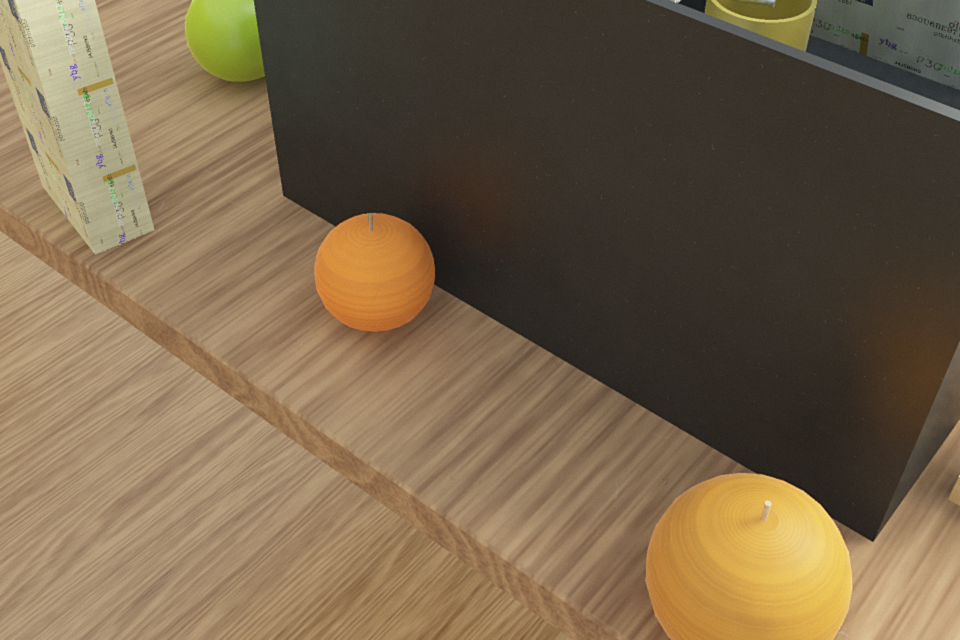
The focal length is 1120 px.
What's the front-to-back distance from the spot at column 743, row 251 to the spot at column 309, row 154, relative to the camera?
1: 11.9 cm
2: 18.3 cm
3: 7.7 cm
2
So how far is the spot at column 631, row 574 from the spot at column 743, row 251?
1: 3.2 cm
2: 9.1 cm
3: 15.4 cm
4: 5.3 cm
3
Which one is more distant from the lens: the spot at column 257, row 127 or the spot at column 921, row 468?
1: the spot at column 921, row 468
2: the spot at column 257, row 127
2
